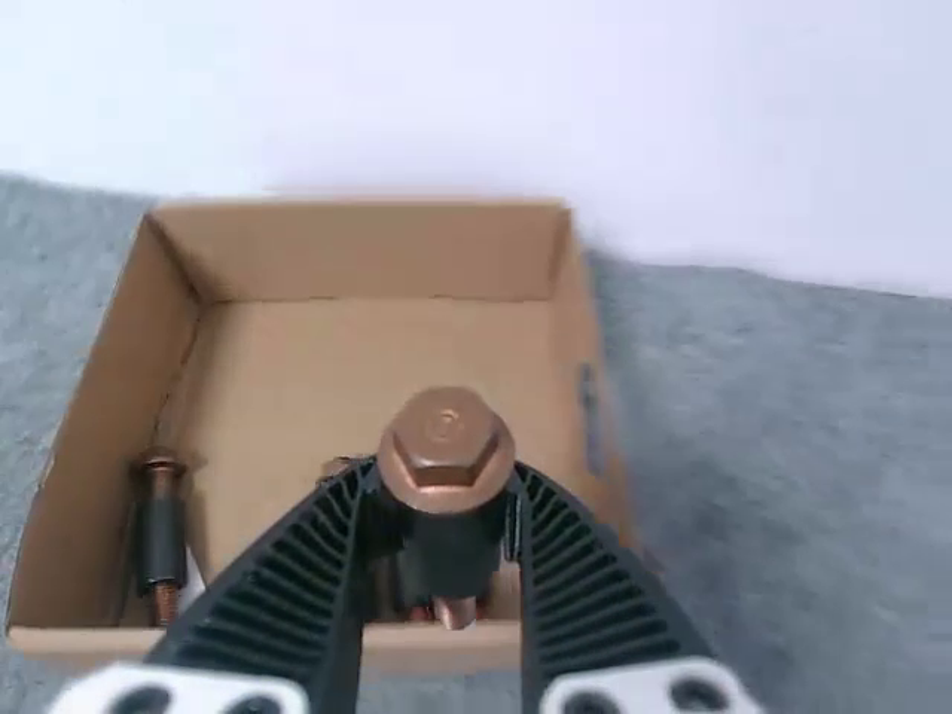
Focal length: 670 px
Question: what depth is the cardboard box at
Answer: about 34.1 cm

